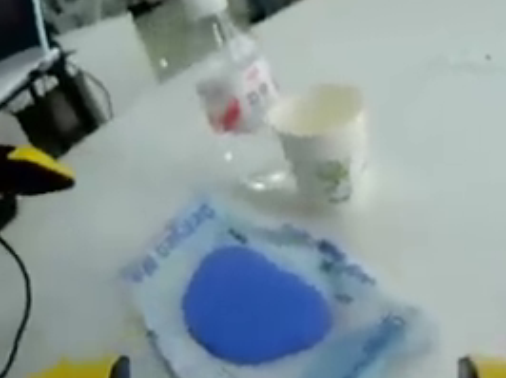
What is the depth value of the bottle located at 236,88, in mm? I'd estimate 296 millimeters.
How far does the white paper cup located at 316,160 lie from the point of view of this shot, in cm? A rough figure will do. That's 27 centimeters.
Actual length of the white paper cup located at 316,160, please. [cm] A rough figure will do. Around 9 centimeters long.
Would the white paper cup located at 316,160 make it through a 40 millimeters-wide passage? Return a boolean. false
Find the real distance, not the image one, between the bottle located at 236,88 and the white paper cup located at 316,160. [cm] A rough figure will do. Roughly 8 centimeters in a straight line.
